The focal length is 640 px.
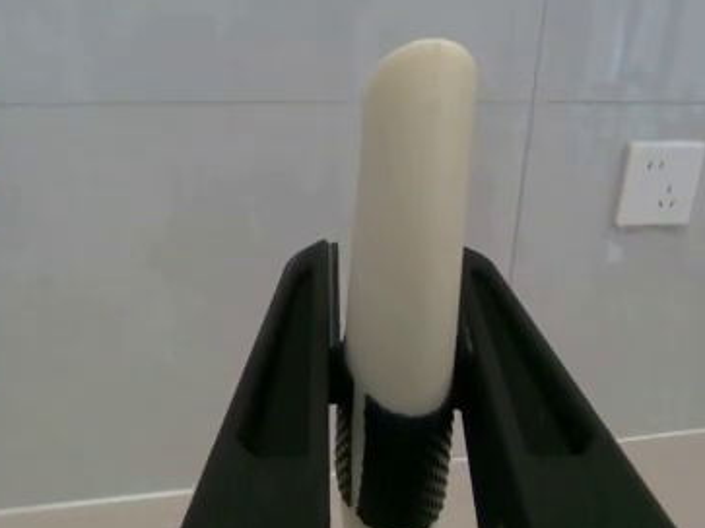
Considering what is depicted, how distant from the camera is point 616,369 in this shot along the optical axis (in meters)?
0.72

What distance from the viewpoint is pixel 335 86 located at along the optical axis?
21.20 inches

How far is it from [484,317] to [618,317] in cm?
65.9

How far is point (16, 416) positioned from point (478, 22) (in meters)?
0.52

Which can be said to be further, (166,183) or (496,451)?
(166,183)

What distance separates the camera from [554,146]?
0.61 metres

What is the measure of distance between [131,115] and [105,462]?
0.32m

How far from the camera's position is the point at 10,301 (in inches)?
20.48

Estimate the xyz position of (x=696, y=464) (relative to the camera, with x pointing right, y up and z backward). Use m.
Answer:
(0.397, -0.233, -0.724)

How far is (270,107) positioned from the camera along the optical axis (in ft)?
1.74

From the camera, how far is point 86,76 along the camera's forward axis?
489 millimetres

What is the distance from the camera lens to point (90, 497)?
58.6 cm

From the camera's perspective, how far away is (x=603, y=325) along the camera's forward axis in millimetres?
691

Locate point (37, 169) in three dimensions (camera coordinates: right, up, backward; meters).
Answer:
(-0.244, 0.072, -0.498)

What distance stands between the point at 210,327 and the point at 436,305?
51.1 centimetres

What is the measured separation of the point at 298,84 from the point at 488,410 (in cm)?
48.4

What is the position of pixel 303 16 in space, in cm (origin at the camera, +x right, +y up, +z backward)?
(-3.8, 19.4, -51.6)

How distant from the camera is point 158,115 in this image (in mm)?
510

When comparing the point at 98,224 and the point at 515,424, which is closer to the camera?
the point at 515,424

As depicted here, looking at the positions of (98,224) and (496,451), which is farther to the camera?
(98,224)

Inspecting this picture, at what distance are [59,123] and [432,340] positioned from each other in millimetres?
486
